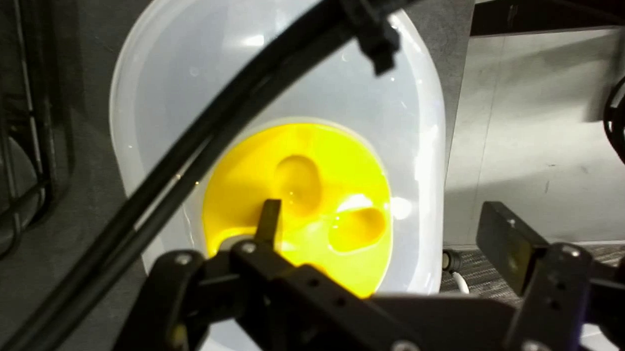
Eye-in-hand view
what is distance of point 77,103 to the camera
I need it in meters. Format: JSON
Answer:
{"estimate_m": 0.244}
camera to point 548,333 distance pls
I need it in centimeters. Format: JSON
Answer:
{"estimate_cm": 7.3}
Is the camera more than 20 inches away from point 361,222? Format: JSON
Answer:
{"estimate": false}
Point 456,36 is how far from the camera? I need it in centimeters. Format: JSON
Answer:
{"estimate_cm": 26.5}
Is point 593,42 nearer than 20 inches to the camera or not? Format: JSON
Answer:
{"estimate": false}
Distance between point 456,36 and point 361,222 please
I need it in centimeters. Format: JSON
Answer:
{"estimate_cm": 17.1}
